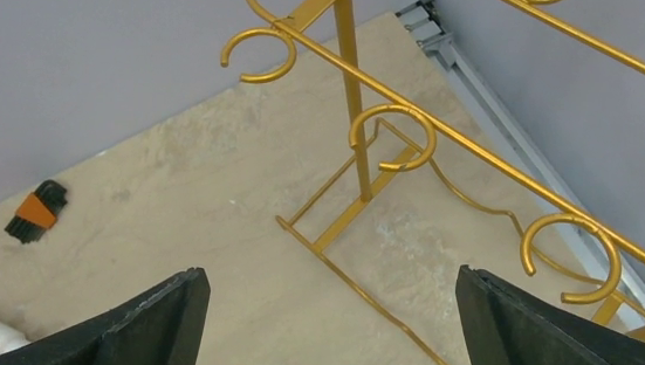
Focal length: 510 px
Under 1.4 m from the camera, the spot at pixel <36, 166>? yes
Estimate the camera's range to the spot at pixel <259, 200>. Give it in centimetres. 57.2 cm
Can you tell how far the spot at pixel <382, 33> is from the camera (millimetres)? 638 mm
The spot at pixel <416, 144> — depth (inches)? 22.3 in
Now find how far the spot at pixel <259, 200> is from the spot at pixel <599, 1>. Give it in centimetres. 38.0 cm
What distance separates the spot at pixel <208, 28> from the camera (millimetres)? 549 mm
